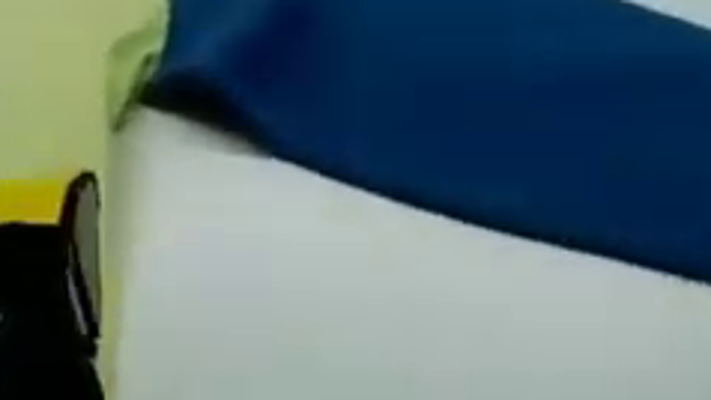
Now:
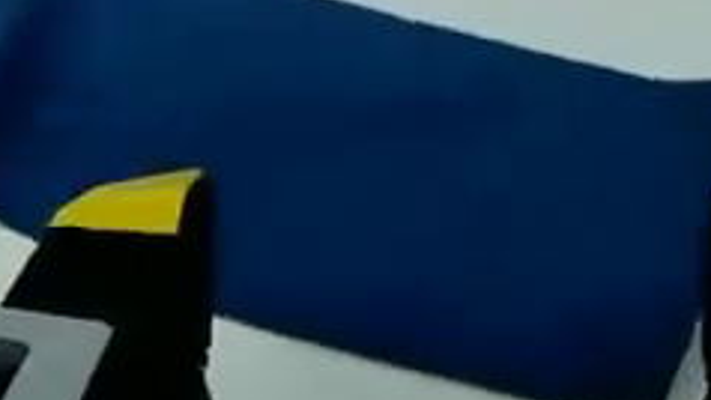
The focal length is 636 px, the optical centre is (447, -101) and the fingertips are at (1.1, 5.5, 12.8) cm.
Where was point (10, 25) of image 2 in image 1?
out of view
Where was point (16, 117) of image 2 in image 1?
[280, 63]
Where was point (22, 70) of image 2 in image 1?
[288, 23]
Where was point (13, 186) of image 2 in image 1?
[279, 124]
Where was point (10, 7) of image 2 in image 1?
out of view
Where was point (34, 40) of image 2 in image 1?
out of view
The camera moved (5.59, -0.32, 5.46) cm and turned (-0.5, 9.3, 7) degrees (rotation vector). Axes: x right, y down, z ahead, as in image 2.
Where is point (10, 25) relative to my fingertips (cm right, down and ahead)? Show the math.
Same point in image 1: out of view, so can't triangulate
Depth by eye ≈ 20.0 cm
Right of the camera ≈ -16.9 cm
Down from the camera ≈ 4.9 cm
Offset = (right, down, depth) − fingertips = (-16.9, 4.9, 20.0) − (1.1, 5.5, 12.8) = (-18.0, -0.6, 7.2) cm
Between the fingers? no
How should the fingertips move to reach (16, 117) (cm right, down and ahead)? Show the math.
Same point in image 1: (280, 63)
Lens distortion: too large to triangulate
Depth by eye ≈ 17.4 cm
Right of the camera ≈ -15.0 cm
Down from the camera ≈ 7.6 cm
Offset = (right, down, depth) − fingertips = (-15.0, 7.6, 17.4) − (1.1, 5.5, 12.8) = (-16.1, 2.1, 4.6) cm
Between the fingers? no
